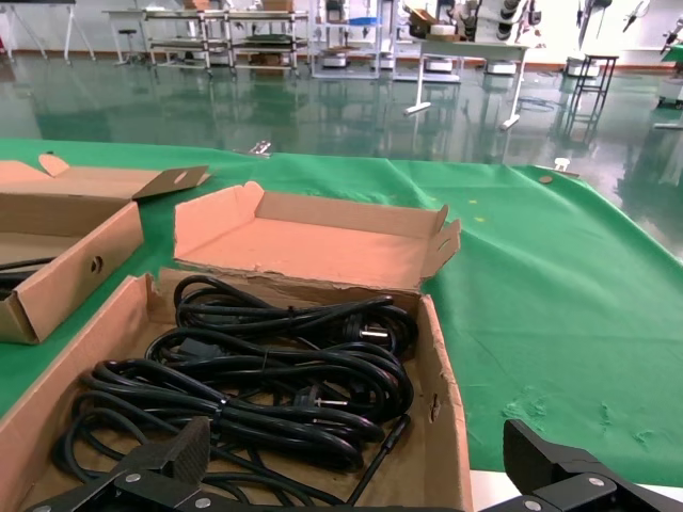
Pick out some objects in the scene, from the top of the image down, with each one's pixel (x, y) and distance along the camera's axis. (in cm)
open cardboard box: [422, 20]; 287.5 cm
metal shelf cart: [287, 43]; 413.6 cm
metal shelf cart: [207, 45]; 430.8 cm
metal shelf cart: [404, 50]; 428.8 cm
white folding table: [494, 51]; 275.9 cm
black stool: [609, 60]; 350.0 cm
metal shelf cart: [364, 61]; 438.6 cm
open cardboard box: [85, 219]; 47.2 cm
open cardboard box: [281, 250]; 45.7 cm
black power cable: [315, 386]; 28.1 cm

